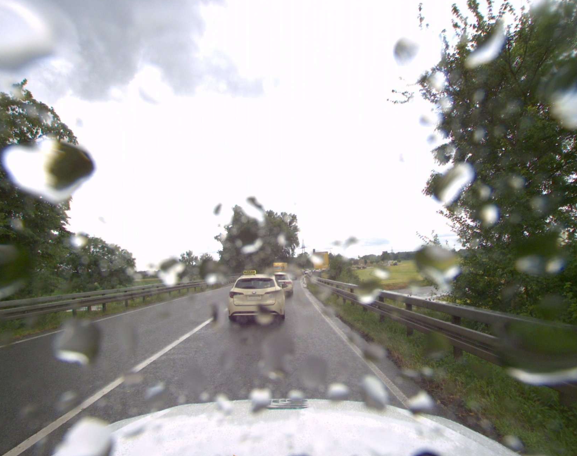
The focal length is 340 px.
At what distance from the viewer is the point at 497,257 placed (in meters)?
7.53

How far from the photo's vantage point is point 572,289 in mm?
6038

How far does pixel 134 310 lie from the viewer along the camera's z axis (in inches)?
551

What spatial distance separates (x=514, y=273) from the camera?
727cm

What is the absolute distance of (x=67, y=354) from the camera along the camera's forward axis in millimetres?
6262

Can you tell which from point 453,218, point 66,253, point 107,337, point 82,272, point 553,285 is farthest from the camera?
point 82,272

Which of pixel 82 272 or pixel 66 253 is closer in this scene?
pixel 66 253

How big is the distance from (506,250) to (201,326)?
7484 millimetres

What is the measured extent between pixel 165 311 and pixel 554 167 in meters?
13.2

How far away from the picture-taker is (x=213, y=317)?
436 inches

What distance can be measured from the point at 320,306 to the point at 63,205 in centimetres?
1192

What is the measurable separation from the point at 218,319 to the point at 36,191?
7764 mm

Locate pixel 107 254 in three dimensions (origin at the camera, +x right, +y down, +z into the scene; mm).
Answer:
(-26209, 3974, 48085)

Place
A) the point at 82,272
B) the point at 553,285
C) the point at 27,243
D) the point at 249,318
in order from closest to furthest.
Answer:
the point at 553,285, the point at 249,318, the point at 27,243, the point at 82,272

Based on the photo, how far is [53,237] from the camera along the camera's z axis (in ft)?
43.7

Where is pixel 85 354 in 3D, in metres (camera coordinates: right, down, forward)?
(-3.97, 2.43, 6.22)

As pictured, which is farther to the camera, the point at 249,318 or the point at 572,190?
the point at 249,318

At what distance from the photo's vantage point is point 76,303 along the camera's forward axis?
1130 centimetres

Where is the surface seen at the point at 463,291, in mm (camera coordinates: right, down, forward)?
(3995, 1479, 7892)

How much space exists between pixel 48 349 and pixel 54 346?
293 mm

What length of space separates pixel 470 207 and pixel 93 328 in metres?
11.5

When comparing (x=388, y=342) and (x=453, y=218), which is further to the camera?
(x=453, y=218)

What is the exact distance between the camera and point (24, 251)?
41.2ft
